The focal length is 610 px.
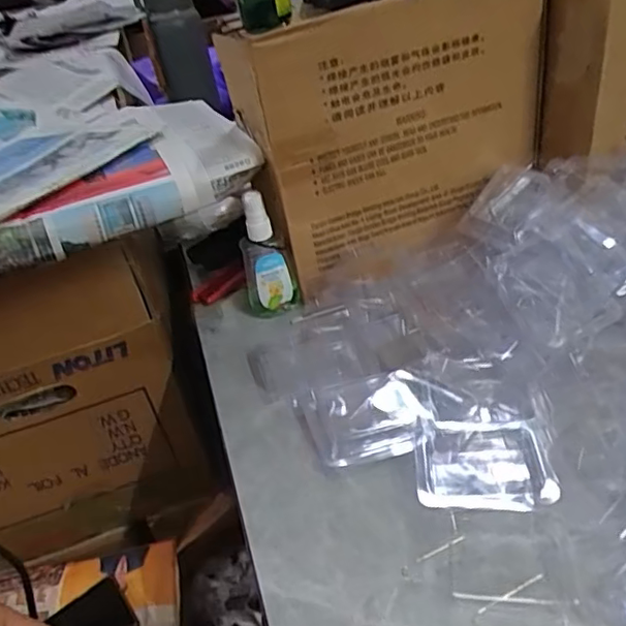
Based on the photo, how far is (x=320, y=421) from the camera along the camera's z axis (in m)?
0.51

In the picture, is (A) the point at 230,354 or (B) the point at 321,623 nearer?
(B) the point at 321,623

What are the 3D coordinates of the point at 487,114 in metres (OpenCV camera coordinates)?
(0.170, -0.195, 0.594)

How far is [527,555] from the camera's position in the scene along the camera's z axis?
0.40m

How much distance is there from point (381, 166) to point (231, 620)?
531 mm

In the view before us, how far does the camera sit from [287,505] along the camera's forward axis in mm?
454

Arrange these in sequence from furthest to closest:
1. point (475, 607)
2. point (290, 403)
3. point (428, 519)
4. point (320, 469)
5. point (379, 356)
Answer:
point (379, 356), point (290, 403), point (320, 469), point (428, 519), point (475, 607)

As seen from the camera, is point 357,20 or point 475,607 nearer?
point 475,607

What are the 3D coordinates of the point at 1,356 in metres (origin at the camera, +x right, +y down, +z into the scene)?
(-0.330, 0.047, 0.644)

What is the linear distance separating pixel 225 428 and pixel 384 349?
173 mm

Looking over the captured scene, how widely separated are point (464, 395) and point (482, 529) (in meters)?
0.11

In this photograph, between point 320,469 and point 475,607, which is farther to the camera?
point 320,469

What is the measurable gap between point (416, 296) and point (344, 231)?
100mm

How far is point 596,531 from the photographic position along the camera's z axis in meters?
0.40

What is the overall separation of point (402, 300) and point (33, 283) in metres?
0.36

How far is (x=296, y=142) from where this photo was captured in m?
0.54

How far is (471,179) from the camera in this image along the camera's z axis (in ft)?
2.07

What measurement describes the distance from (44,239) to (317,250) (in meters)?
0.26

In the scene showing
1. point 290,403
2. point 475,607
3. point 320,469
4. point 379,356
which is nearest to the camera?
point 475,607

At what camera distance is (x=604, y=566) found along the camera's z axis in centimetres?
38.3

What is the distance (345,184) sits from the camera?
23.14 inches

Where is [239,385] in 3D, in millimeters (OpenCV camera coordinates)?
(-68, 67, 559)

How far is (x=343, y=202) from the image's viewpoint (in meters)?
0.60
